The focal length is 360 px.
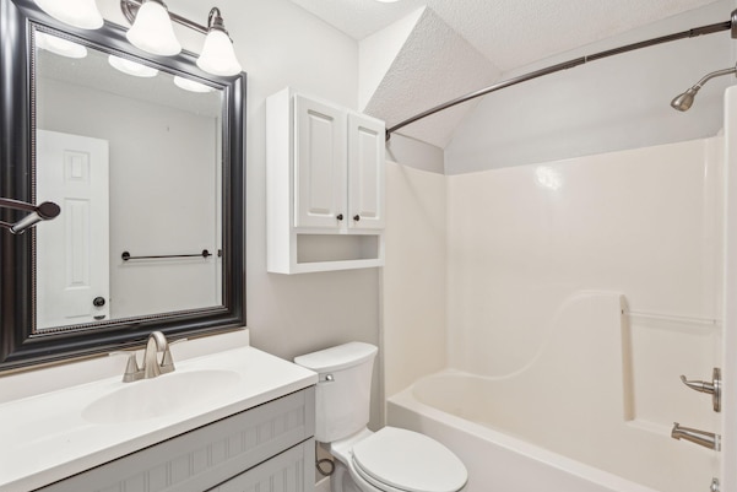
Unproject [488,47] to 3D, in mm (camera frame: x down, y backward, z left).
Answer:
(-1172, -2115, -707)

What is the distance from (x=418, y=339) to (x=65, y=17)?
2.20m

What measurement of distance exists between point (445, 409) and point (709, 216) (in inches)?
69.6

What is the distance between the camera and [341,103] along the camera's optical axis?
1.95 metres

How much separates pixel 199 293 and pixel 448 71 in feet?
5.97

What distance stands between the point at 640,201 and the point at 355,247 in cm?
152

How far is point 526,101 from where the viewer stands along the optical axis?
2.32m

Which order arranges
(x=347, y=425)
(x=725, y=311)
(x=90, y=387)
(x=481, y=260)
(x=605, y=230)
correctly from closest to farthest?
(x=725, y=311) → (x=90, y=387) → (x=347, y=425) → (x=605, y=230) → (x=481, y=260)

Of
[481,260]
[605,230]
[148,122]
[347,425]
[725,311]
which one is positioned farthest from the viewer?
[481,260]

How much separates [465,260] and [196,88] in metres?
1.92

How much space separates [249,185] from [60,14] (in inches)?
29.7

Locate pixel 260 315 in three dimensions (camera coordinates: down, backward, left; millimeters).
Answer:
(308, -1588, 478)

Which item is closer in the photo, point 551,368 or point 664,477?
point 664,477

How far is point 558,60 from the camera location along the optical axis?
7.24ft

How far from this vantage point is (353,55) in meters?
2.02

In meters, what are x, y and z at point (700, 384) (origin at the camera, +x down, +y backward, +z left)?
(0.42, -1.10, -1.01)

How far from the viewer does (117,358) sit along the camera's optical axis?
116cm

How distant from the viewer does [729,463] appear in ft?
3.05

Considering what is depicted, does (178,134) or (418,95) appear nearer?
(178,134)

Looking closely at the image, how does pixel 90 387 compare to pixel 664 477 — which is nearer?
pixel 90 387

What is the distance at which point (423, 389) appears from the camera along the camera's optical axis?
2.31 meters

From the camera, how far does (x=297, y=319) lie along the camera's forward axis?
1.74 metres

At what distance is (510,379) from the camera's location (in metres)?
2.30
